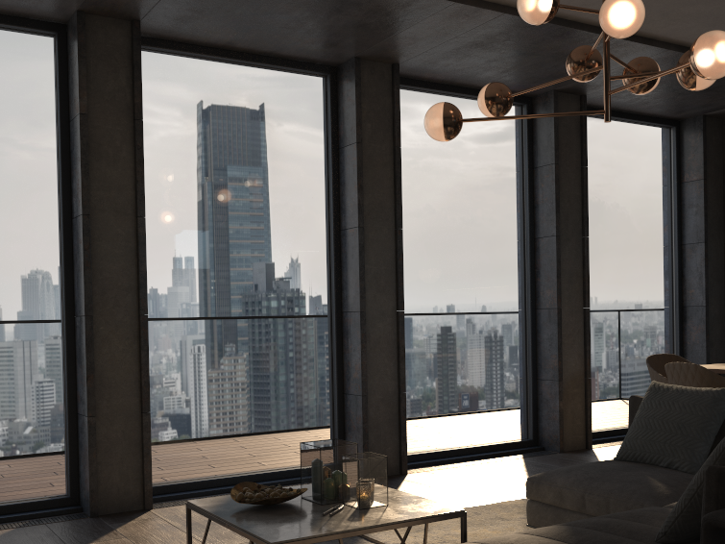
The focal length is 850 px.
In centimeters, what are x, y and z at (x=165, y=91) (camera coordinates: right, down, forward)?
(-130, -118, 570)

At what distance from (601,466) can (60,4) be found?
13.0 ft

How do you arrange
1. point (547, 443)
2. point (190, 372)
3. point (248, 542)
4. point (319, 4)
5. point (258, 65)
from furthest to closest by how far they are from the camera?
point (547, 443)
point (258, 65)
point (190, 372)
point (319, 4)
point (248, 542)

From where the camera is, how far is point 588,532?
2.90 metres

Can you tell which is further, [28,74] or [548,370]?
[548,370]

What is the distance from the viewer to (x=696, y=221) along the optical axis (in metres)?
8.13

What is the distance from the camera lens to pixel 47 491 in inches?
202

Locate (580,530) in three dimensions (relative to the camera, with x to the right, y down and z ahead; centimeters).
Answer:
(78, 92, 295)

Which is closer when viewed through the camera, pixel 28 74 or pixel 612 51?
pixel 28 74

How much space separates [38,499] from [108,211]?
180 centimetres

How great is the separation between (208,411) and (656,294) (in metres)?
4.60

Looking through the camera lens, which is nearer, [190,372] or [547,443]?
[190,372]

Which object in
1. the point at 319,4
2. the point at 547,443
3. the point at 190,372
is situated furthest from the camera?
the point at 547,443

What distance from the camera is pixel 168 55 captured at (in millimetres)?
5723

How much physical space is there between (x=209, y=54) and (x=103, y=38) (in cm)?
80

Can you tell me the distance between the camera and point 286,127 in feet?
20.2

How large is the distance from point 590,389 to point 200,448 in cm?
340

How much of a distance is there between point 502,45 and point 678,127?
3.16 m

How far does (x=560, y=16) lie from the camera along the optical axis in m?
5.56

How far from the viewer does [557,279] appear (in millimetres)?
7040

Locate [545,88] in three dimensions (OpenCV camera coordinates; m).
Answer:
(1.51, -1.50, 7.09)

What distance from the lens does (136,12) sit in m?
5.20

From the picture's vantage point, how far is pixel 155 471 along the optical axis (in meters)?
5.49
